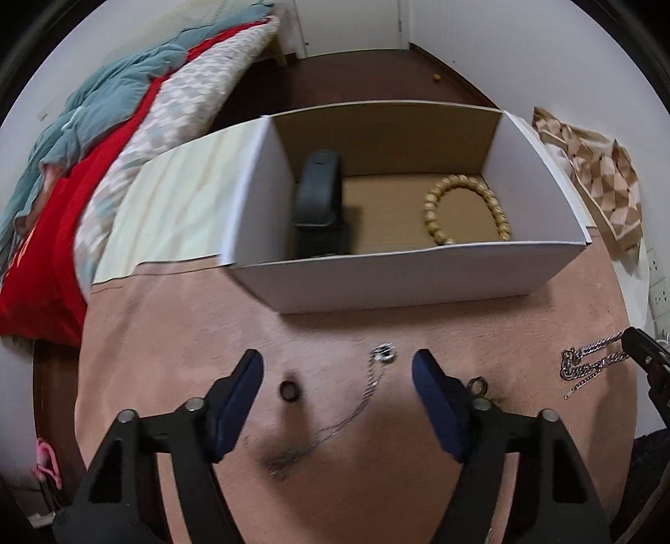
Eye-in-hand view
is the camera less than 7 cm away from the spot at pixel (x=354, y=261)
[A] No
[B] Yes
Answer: [A] No
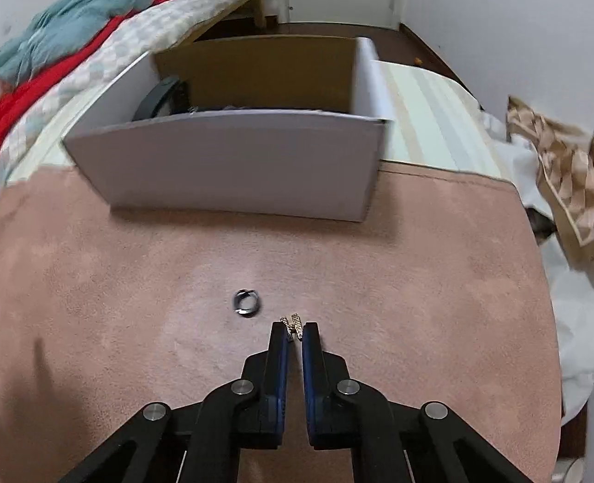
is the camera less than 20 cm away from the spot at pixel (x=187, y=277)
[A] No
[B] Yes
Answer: [B] Yes
